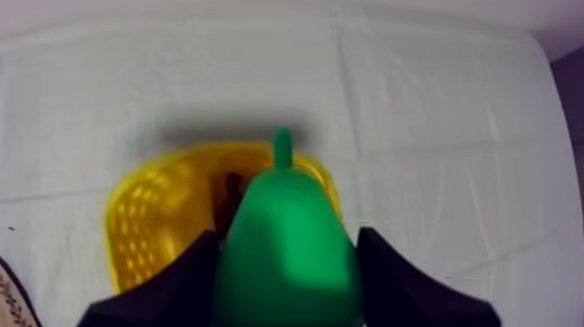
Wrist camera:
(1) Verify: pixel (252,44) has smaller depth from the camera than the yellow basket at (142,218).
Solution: no
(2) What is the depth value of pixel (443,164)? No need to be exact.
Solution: 41 centimetres
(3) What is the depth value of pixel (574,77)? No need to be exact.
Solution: 68 centimetres
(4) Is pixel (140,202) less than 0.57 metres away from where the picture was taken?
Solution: yes
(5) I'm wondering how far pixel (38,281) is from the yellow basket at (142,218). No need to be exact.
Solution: 18 centimetres
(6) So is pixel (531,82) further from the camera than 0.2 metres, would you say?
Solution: yes
